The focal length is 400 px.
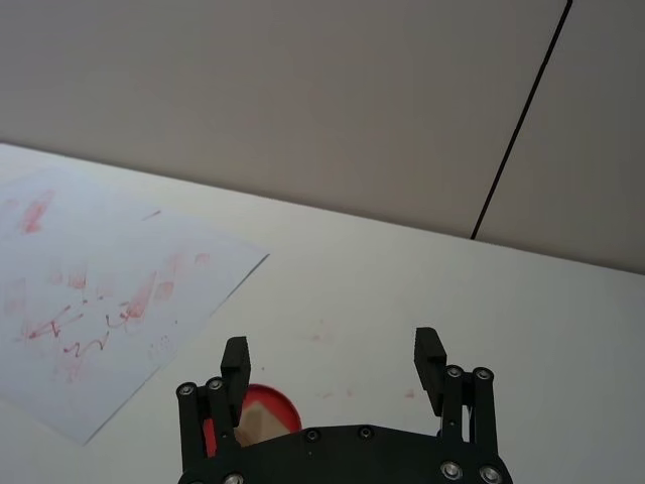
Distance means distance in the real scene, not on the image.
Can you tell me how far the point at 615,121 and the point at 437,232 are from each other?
201 millimetres

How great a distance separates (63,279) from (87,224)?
0.08 metres

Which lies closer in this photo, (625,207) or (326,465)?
(326,465)

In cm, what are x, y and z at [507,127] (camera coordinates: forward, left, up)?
(38.8, -18.0, 11.3)

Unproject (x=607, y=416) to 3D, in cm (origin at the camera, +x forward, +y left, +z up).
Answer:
(29.3, -21.1, -13.1)

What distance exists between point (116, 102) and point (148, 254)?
0.19 m

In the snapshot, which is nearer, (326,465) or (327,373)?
(326,465)

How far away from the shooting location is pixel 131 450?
23.2 centimetres

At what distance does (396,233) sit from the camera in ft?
1.45

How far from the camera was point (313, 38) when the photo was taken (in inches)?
14.37

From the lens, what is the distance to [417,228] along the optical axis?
477 millimetres

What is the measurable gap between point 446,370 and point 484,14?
315 mm

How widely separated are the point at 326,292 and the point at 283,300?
40 millimetres

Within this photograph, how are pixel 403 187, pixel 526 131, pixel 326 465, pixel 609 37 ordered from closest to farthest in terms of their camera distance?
pixel 326 465
pixel 609 37
pixel 526 131
pixel 403 187

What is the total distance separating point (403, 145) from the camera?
41.7cm

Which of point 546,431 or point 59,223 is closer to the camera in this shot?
point 546,431

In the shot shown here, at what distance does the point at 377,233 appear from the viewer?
438 millimetres

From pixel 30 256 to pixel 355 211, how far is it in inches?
12.82

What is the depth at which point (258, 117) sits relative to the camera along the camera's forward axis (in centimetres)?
42.0

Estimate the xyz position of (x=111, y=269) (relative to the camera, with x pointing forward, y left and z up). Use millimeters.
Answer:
(346, 187, -24)

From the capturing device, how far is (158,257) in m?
0.36

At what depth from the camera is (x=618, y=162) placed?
0.38 m

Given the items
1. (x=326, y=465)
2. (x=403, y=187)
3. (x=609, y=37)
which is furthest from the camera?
(x=403, y=187)
